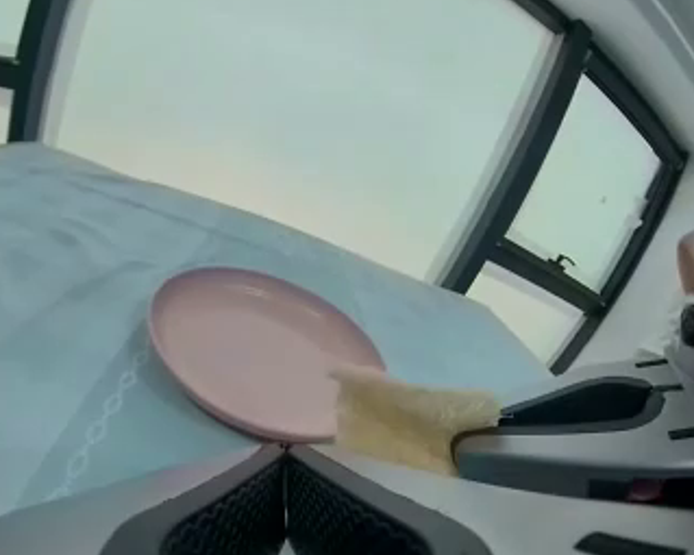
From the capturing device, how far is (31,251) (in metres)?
0.266

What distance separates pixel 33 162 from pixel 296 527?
2.624ft

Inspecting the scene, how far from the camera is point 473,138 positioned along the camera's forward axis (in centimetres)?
110.9

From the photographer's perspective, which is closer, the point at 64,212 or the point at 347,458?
the point at 347,458

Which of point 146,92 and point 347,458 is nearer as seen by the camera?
point 347,458

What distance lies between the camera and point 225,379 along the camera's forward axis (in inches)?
10.56

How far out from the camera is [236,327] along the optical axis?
347 millimetres

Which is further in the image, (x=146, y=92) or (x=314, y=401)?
(x=146, y=92)

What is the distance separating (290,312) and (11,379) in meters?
0.315

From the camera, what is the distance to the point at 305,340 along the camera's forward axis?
396 mm

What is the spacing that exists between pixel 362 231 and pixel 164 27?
0.956 m

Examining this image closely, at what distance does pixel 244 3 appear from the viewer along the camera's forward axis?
0.797 metres

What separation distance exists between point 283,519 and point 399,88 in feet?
3.789

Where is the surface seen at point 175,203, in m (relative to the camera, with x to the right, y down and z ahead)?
(-0.355, -0.158, 0.615)

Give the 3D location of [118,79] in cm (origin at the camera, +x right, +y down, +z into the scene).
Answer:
(-71.2, -65.8, 80.4)

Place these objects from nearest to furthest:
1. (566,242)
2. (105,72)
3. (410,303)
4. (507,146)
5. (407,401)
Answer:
(407,401) < (410,303) < (105,72) < (507,146) < (566,242)

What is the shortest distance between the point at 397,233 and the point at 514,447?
111.8 centimetres

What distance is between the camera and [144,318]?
0.283 meters

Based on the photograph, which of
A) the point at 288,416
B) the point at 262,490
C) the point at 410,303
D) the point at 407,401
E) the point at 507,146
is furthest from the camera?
the point at 507,146

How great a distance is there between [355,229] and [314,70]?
54.9 cm

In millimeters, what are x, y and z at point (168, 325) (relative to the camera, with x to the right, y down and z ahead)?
(-167, 46, 278)

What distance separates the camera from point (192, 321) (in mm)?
312

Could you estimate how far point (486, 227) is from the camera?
117.4 centimetres
